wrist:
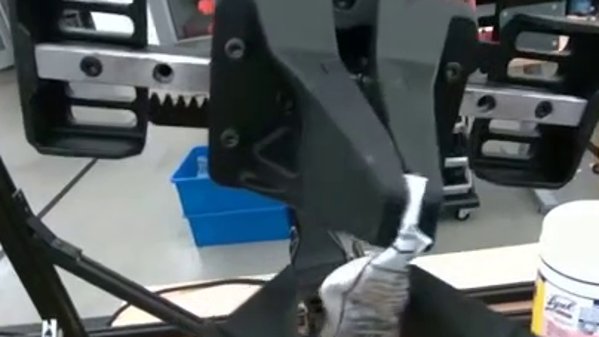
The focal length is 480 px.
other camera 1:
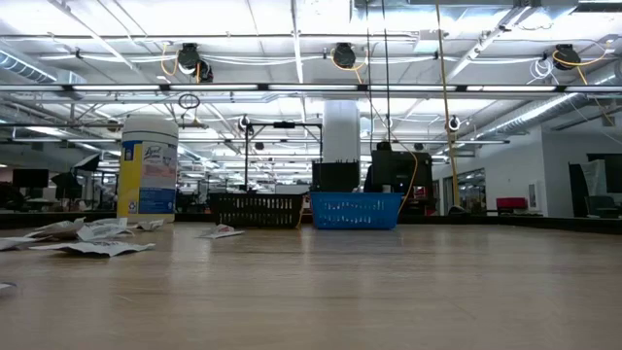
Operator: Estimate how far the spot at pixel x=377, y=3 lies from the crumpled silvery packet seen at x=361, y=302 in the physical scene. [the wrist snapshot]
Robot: 0.1 m
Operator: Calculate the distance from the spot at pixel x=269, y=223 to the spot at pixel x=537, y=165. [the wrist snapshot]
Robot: 2.3 m
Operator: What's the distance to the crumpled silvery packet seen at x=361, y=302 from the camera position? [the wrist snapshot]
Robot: 0.1 m
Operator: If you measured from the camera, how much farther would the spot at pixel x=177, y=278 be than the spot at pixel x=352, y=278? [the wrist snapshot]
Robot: 2.2 m
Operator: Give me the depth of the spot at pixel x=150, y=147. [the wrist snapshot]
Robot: 4.0 m
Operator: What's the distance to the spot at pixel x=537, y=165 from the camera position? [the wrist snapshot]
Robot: 0.2 m
